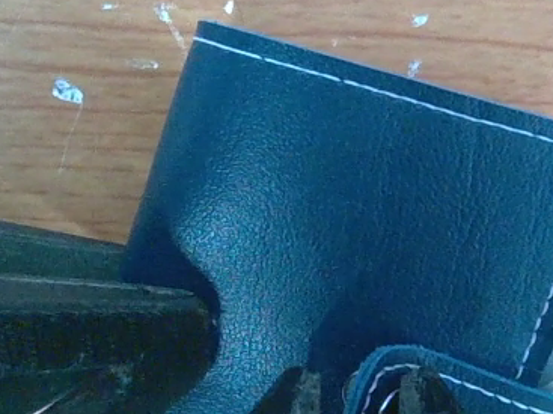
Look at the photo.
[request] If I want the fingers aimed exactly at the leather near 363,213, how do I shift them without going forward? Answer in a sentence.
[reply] For a straight-on approach to the leather near 363,213, shift the end effector 0.0 inches to the left and 1.1 inches up.
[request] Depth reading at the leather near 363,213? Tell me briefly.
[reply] The leather near 363,213 is at a depth of 3.6 inches.
